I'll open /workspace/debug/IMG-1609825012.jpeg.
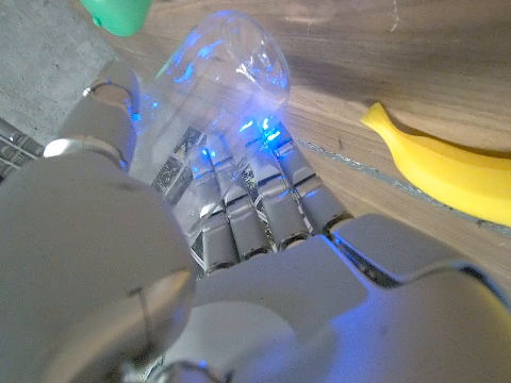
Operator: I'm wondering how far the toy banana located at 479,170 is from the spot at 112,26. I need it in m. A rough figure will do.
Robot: The spot at 112,26 and the toy banana located at 479,170 sit about 0.31 m from each other.
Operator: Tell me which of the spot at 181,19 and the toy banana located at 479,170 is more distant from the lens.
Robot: For the spot at 181,19 versus the toy banana located at 479,170, the deeper object is the spot at 181,19.
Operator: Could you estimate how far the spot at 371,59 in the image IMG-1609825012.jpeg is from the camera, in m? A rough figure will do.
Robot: The spot at 371,59 in the image IMG-1609825012.jpeg appears at a camera distance of 0.16 m.
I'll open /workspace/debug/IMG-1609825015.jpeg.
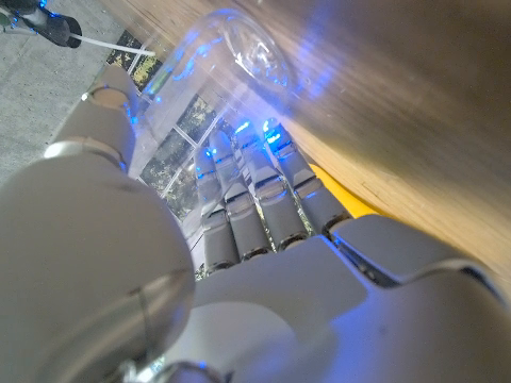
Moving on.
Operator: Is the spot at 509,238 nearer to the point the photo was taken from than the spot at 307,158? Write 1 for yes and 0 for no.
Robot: 1
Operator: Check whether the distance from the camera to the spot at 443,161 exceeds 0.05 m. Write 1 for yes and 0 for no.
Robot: 1
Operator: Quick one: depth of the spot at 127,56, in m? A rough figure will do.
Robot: By my estimate, the spot at 127,56 is 0.80 m from the camera.
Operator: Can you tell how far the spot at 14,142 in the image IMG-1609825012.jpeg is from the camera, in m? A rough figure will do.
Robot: Seen from the camera, the spot at 14,142 in the image IMG-1609825012.jpeg lies at a depth of 0.29 m.
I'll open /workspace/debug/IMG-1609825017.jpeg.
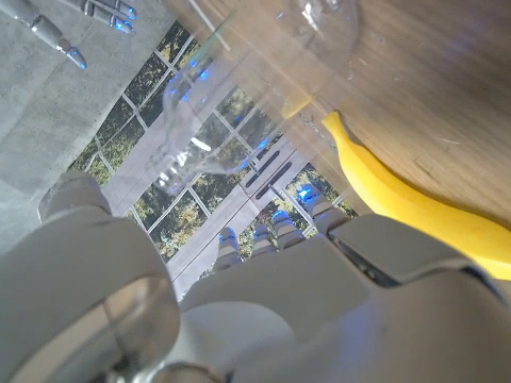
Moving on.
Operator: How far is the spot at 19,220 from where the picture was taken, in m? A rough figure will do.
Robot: The depth of the spot at 19,220 is 0.99 m.
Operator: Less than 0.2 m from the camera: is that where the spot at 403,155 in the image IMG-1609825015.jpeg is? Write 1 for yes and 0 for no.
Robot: 1
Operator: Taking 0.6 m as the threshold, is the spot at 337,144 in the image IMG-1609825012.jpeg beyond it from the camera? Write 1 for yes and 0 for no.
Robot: 0
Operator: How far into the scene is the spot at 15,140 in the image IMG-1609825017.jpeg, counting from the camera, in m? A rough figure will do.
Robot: Along the camera's viewing axis, the spot at 15,140 in the image IMG-1609825017.jpeg is 0.79 m out.
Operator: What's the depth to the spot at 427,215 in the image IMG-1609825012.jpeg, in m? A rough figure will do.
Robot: By my estimate, the spot at 427,215 in the image IMG-1609825012.jpeg is 0.27 m from the camera.
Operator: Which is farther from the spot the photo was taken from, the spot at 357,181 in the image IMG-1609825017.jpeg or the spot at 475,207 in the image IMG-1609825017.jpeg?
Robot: When the spot at 357,181 in the image IMG-1609825017.jpeg and the spot at 475,207 in the image IMG-1609825017.jpeg are compared by camera distance, the farther is the spot at 357,181 in the image IMG-1609825017.jpeg.
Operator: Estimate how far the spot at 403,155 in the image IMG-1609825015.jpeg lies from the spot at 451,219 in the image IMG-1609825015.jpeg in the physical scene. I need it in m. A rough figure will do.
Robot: distance from the spot at 451,219 in the image IMG-1609825015.jpeg to the spot at 403,155 in the image IMG-1609825015.jpeg is roughly 0.04 m
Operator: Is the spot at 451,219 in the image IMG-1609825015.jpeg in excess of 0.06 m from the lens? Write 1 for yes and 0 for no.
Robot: 1
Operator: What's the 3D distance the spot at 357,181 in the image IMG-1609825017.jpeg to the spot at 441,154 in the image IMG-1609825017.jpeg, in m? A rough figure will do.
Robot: The straight-line distance between the spot at 357,181 in the image IMG-1609825017.jpeg and the spot at 441,154 in the image IMG-1609825017.jpeg is 0.09 m.
